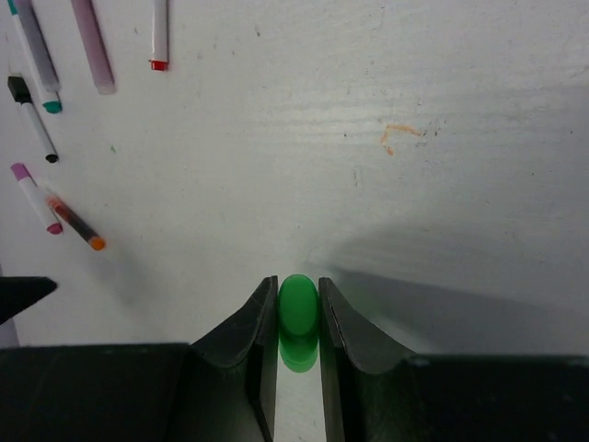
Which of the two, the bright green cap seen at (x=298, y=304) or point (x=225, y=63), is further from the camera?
point (x=225, y=63)
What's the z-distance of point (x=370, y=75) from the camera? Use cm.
12.9 cm
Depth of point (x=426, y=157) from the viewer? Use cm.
12.2 cm
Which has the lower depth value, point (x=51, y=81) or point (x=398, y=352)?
point (x=398, y=352)
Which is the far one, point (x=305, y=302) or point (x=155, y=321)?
point (x=155, y=321)
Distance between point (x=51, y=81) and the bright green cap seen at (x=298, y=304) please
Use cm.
31.9 cm
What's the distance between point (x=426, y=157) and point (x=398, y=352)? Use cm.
7.2 cm
